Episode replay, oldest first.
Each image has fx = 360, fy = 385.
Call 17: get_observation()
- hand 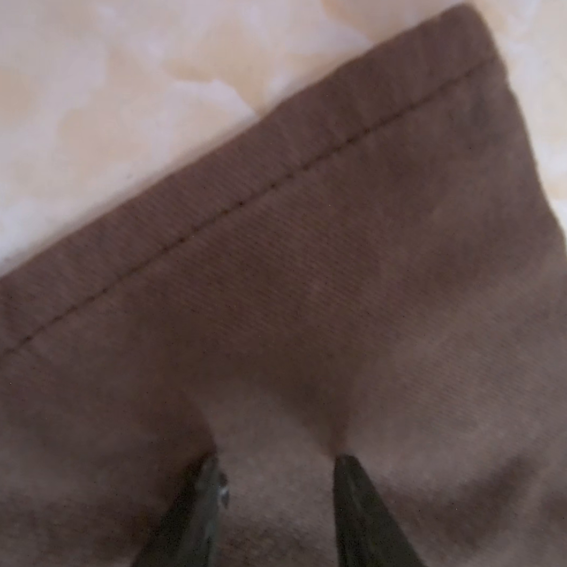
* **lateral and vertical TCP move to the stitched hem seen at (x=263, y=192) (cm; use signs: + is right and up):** -0.2, 6.6
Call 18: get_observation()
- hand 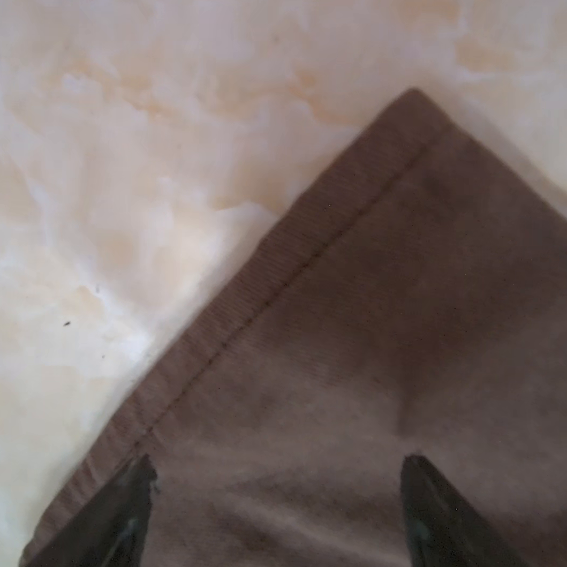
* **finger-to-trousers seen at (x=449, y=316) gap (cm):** 6.3
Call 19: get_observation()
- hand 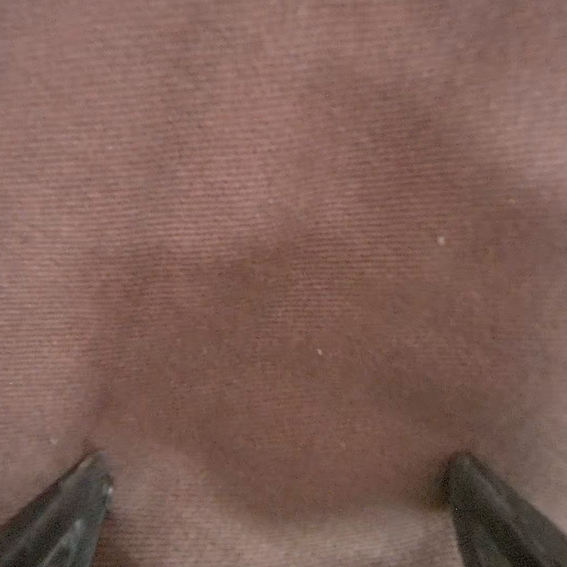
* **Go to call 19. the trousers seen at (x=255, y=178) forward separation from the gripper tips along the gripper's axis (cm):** 2.6
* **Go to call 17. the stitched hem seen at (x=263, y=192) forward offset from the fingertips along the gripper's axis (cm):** 2.0
